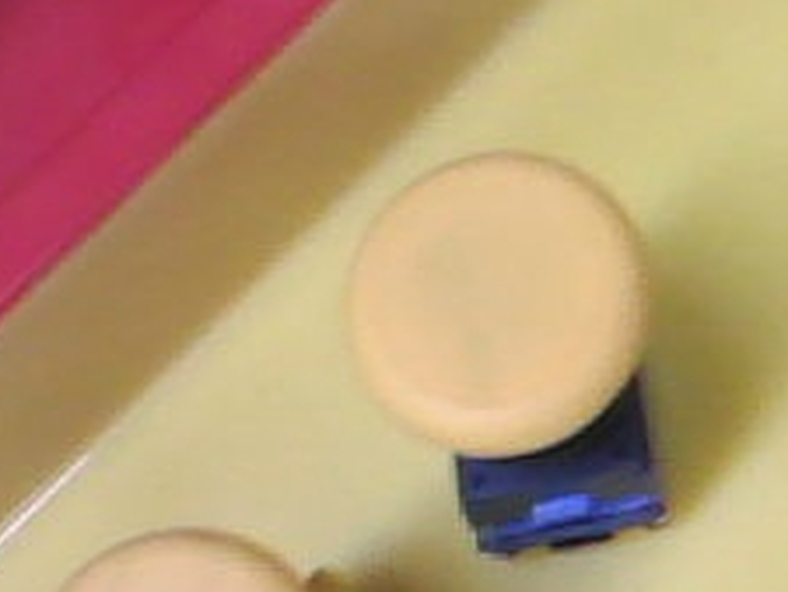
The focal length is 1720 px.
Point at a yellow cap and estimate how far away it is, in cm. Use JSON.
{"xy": [499, 296], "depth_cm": 21.0}
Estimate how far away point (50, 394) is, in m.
0.281
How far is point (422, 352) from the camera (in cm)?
20.9
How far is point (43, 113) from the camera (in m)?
0.309
